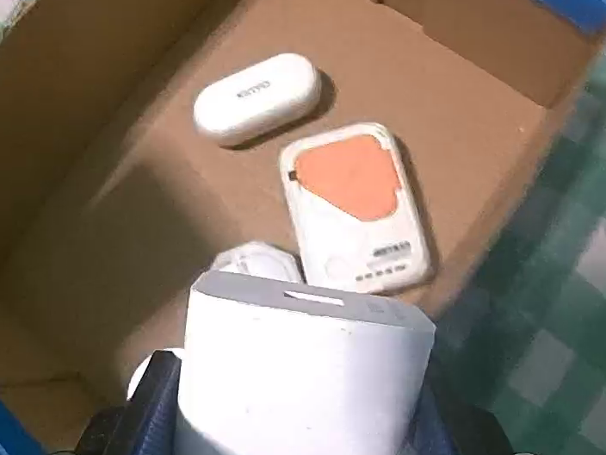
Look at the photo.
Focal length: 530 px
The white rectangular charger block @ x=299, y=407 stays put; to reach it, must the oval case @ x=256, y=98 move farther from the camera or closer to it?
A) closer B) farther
A
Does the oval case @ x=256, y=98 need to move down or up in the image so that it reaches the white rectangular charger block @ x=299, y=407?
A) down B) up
A
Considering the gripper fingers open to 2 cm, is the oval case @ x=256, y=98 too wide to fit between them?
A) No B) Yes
B
